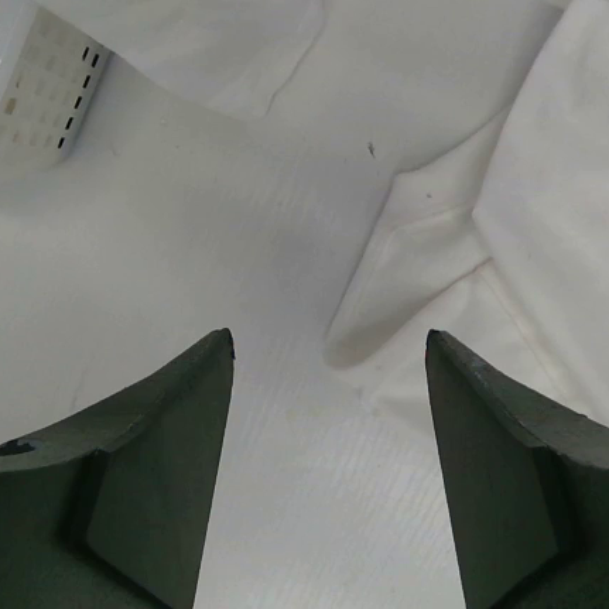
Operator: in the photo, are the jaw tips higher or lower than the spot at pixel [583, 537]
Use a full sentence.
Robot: The jaw tips are higher in the photo.
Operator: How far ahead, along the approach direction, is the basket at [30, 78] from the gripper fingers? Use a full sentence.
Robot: The forward distance from the fingertips along the gripper's axis to the basket at [30, 78] is 0.107 m.
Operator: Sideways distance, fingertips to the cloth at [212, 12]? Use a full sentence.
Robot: To be in line with the cloth at [212, 12], the fingertips should slide 0.042 m left.
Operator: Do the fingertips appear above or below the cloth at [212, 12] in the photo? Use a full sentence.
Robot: In the photo, the fingertips are below the cloth at [212, 12].
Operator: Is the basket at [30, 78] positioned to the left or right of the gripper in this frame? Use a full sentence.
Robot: The lateral correction needed for the basket at [30, 78] is to the left.
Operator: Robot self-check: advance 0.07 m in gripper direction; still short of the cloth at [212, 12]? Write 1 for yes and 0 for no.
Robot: 1
